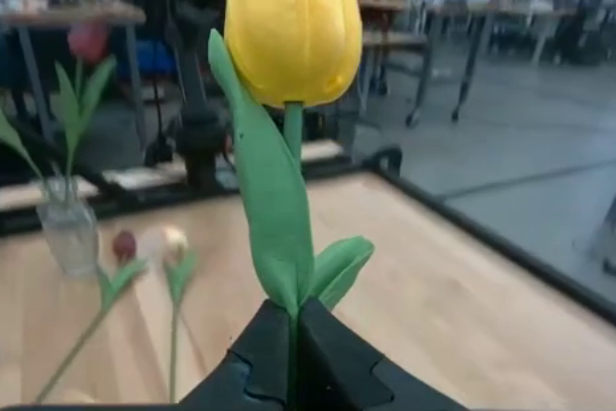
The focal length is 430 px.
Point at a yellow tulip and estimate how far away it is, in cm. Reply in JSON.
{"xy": [292, 48], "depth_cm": 9.9}
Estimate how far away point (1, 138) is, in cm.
46.1
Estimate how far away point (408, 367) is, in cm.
48.1
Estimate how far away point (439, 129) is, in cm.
377.4
